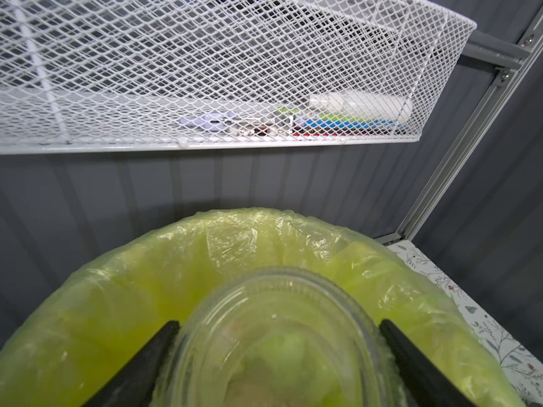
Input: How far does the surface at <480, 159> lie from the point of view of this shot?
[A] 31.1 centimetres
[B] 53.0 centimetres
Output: B
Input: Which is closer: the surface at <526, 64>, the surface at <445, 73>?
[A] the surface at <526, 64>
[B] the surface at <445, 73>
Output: B
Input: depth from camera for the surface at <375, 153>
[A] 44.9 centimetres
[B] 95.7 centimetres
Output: A
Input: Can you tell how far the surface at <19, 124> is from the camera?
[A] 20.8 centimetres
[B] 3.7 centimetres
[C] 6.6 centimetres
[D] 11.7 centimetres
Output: D
